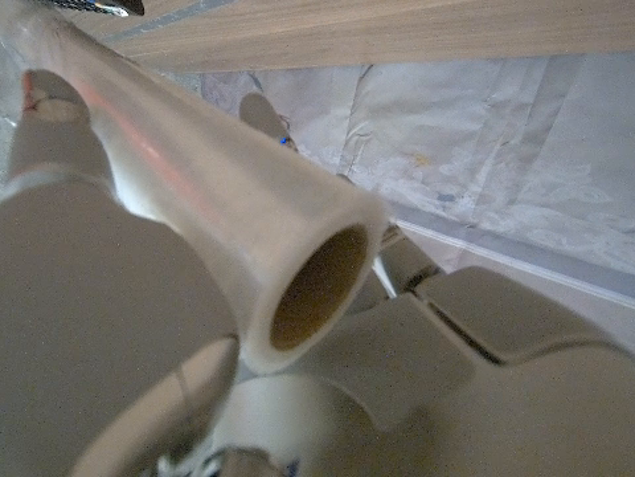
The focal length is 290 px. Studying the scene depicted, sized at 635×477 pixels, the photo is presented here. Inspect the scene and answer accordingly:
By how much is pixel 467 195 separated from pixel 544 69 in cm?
13.7

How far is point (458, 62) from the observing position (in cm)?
40.0

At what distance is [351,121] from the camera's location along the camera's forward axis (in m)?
0.499

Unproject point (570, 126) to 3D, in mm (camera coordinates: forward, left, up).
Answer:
(343, -260, 107)

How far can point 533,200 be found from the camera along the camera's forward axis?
0.364 m

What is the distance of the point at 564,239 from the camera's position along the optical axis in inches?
13.79

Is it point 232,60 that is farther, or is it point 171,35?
point 232,60

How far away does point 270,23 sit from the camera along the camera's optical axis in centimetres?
32.5

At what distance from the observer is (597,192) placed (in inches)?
13.15

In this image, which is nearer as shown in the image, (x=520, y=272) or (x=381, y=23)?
(x=381, y=23)

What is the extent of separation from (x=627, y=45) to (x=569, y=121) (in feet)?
0.208

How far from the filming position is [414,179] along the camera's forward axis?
17.43 inches

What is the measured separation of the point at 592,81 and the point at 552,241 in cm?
15.0

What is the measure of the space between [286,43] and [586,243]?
406 mm

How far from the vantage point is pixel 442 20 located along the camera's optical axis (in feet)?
0.916

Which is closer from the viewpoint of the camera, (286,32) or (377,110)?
(286,32)

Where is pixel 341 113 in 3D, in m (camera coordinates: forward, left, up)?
(0.509, -0.038, 0.194)
